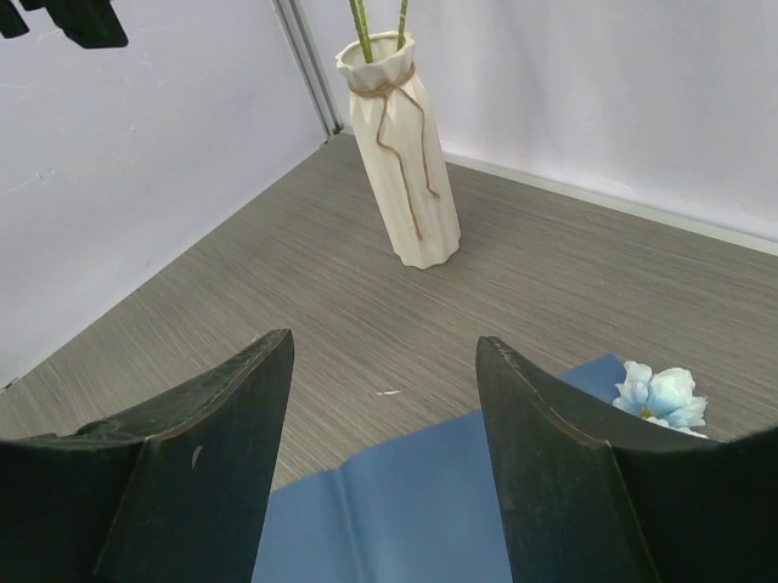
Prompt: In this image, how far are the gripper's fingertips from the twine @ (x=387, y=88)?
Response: 31.8 cm.

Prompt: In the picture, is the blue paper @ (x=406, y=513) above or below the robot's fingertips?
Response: Below.

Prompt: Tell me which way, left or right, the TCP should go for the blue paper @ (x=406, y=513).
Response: Right.

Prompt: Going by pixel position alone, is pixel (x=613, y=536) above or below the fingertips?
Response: Below.

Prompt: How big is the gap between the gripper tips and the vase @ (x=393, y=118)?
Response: 31.8 cm.

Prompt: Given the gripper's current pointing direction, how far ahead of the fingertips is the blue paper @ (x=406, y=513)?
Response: 2.4 cm.

